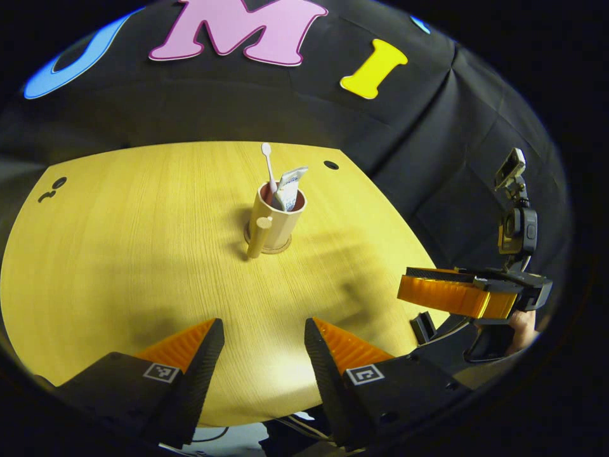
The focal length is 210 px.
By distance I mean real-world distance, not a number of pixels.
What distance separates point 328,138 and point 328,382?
712mm

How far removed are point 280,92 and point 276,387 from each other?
67.2 centimetres

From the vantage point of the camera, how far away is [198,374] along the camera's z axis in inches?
2.41

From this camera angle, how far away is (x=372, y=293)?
1.168 ft

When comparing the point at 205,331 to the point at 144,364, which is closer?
the point at 144,364

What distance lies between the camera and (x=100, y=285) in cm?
17.2

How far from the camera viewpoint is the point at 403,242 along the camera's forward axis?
0.490 meters

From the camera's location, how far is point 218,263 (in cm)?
28.6

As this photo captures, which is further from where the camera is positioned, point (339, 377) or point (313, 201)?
point (313, 201)

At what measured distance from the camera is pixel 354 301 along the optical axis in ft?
1.092

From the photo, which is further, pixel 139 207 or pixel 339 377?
pixel 139 207

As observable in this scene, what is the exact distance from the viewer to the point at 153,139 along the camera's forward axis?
39.4 centimetres

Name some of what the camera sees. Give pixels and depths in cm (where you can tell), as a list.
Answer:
- white toothbrush [268,166]
- tan cup [275,223]
- wooden desktop [127,253]: 22.5 cm
- round coaster [283,248]: 34.9 cm
- toothpaste tube [289,186]

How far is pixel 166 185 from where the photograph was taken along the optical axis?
339mm

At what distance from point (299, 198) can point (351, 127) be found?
0.483m

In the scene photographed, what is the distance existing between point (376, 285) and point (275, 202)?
0.266 m

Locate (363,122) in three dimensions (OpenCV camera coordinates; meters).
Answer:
(0.219, -0.403, 0.584)

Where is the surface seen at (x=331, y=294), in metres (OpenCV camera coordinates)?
(0.049, 0.126, 0.326)
